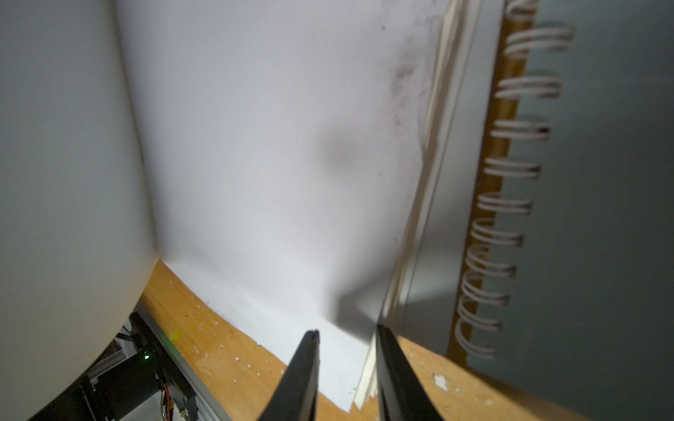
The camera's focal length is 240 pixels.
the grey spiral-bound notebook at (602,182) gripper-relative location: right by 6 cm, up by 7 cm, back by 1 cm
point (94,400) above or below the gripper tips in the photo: below
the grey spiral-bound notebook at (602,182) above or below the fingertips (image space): above
